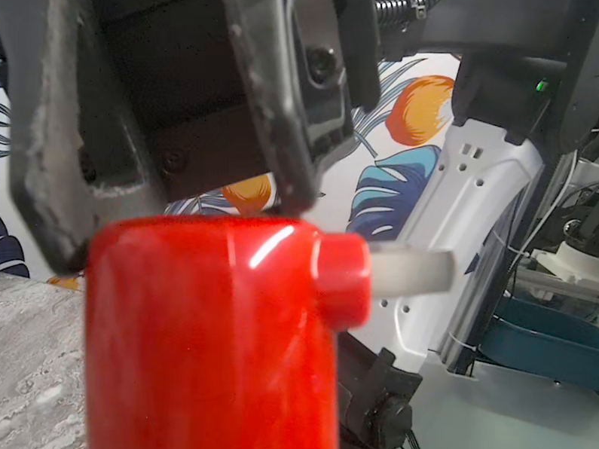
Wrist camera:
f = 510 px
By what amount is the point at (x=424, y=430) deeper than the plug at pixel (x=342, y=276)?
54.2cm
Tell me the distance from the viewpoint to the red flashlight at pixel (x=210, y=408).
6.0cm
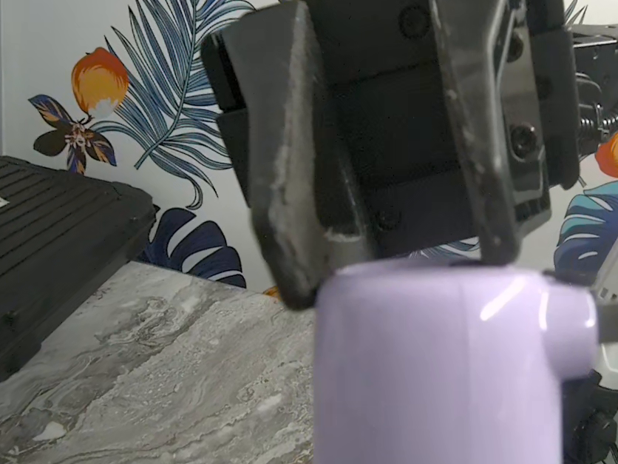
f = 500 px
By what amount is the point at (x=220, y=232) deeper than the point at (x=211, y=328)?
13.4cm
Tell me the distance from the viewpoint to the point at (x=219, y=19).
69.1cm
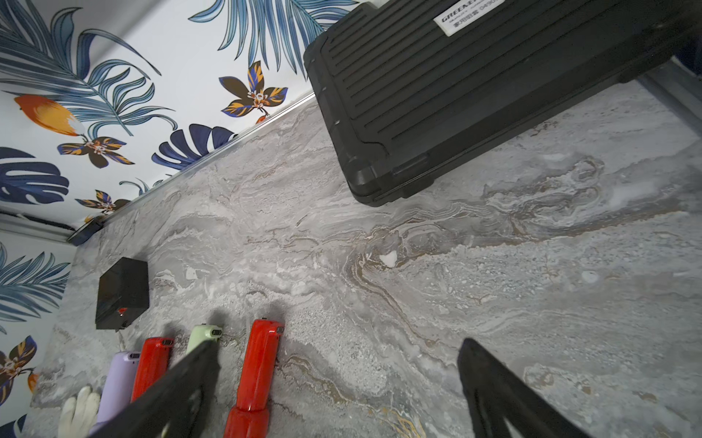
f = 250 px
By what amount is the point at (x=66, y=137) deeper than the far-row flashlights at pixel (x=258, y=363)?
19.7cm
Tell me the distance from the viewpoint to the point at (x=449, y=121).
24.2cm
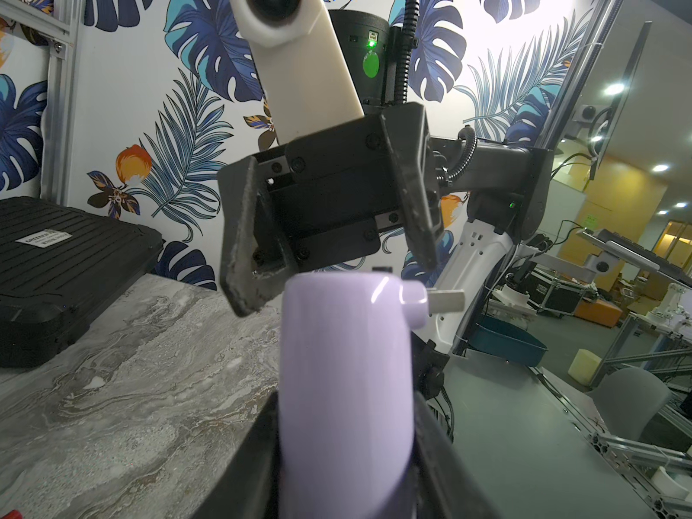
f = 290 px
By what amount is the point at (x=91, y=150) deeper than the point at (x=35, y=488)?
33.4cm
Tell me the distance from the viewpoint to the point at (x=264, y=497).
6.7cm
